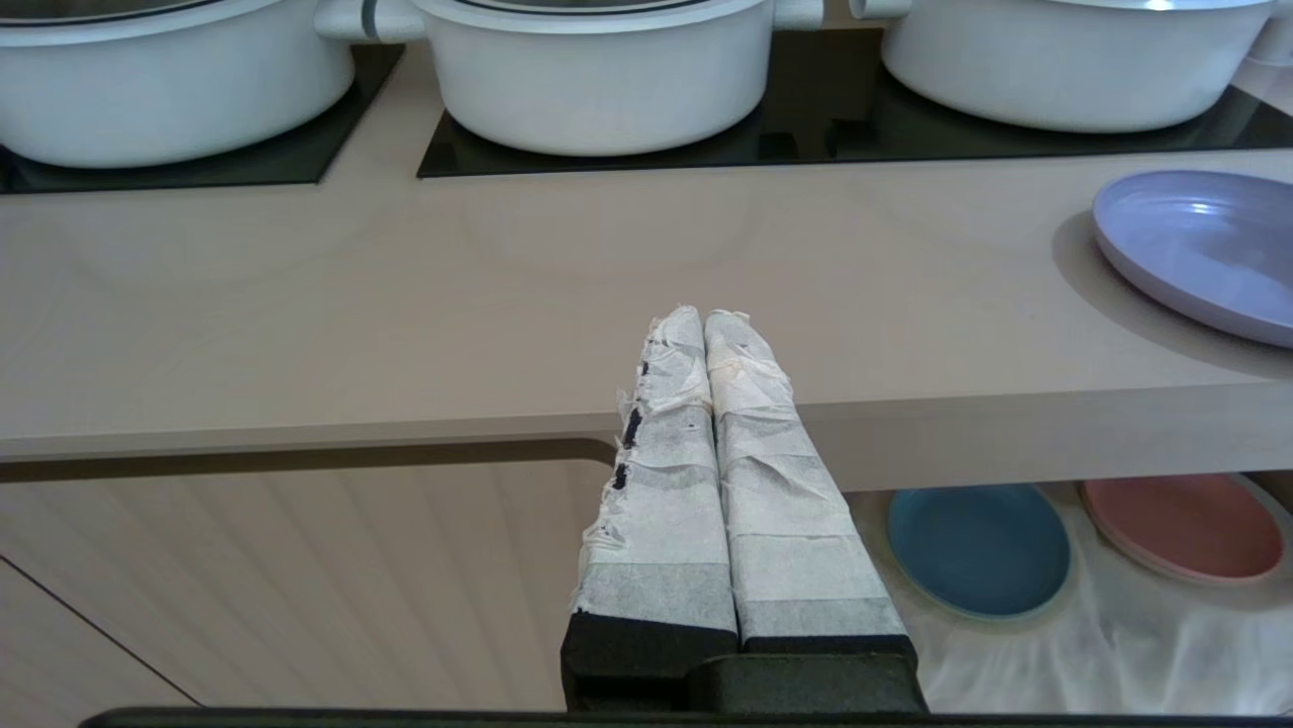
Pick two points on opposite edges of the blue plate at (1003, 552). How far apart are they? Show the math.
Physical size: about 18.7 cm
Edges: (896, 557), (1070, 549)
Size in pixels = sqrt((1070 - 896)^2 + (557 - 549)^2) = 174 px
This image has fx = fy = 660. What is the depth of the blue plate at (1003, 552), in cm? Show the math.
Distance from the camera = focal length * physical size / size in pixels = 660 * 18.7 / 174 = 70.9 cm
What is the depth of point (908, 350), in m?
0.388
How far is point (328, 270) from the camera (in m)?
0.457
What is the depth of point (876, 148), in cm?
57.5
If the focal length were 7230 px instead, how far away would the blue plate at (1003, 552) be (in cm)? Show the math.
Distance from the camera = focal length * physical size / size in pixels = 7230 * 18.7 / 174 = 777.0 cm
